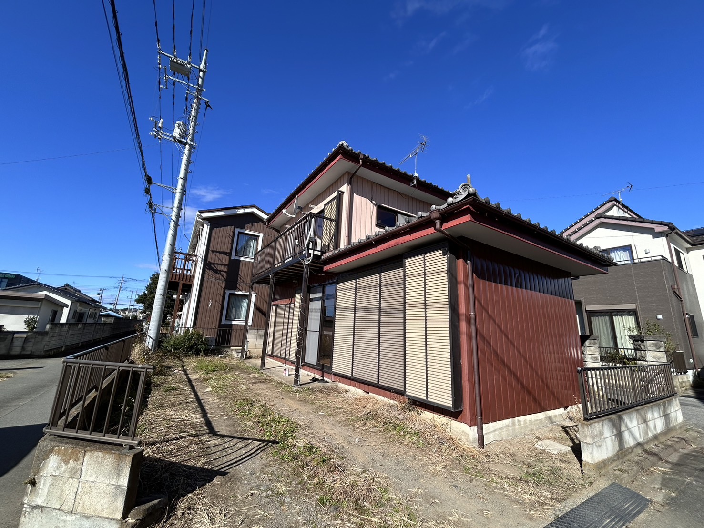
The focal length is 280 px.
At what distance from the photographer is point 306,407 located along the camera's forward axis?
5.76m

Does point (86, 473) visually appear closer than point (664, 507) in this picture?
Yes

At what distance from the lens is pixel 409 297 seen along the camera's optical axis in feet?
18.3

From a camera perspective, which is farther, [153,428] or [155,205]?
[155,205]

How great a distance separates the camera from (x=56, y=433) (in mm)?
2617

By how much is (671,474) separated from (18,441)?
9234mm

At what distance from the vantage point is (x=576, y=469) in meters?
3.84

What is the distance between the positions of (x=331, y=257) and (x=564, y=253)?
524cm

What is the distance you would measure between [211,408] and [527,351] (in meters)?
6.15

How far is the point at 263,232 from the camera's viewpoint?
653 inches

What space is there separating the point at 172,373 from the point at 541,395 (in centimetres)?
955

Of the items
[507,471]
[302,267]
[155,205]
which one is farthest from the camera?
[155,205]

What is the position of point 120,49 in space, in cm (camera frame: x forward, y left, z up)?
(507, 411, 381)

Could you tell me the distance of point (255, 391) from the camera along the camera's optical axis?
685 centimetres

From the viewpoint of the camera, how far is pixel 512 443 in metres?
4.56

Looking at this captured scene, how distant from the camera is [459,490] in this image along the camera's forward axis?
10.4 ft

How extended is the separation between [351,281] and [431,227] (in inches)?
130

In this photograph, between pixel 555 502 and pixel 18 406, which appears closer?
pixel 555 502

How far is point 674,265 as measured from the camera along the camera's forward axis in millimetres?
12406

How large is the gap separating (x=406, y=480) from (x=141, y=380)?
301cm

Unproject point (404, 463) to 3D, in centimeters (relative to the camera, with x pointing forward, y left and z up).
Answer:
(371, -69, -260)

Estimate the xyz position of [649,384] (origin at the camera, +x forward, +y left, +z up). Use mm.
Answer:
(5141, -5378, -2173)

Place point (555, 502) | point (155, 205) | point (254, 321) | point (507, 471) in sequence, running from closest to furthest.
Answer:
point (555, 502)
point (507, 471)
point (155, 205)
point (254, 321)
